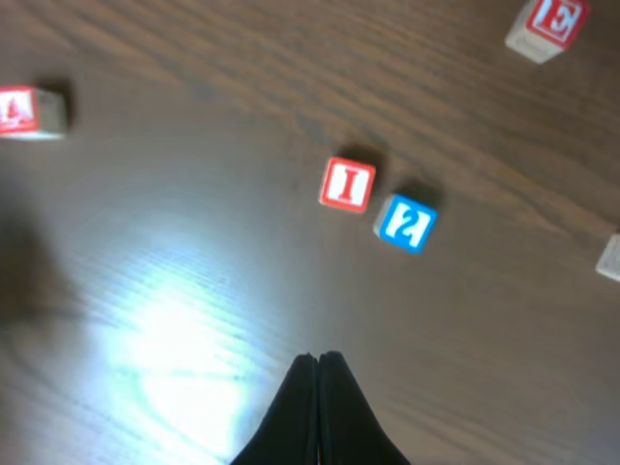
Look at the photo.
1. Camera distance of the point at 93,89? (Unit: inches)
11.8 inches.
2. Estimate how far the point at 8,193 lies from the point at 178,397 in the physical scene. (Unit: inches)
7.8 inches.
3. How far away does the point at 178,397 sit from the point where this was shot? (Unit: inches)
12.6 inches.
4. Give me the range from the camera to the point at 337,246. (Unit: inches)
12.0 inches.
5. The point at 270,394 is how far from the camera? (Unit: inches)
12.5 inches.
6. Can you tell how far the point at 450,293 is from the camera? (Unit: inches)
11.9 inches.
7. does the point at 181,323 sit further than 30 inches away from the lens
No.
